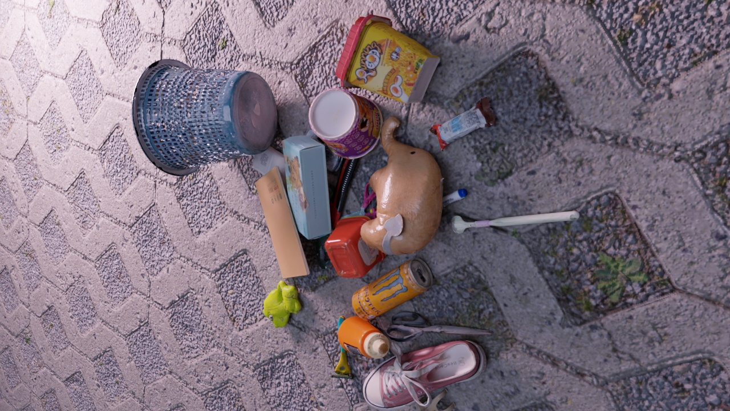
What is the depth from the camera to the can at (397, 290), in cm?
89.5
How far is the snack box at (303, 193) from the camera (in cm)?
93.4
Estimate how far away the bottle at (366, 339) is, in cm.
90.1
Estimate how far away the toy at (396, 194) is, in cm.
83.4
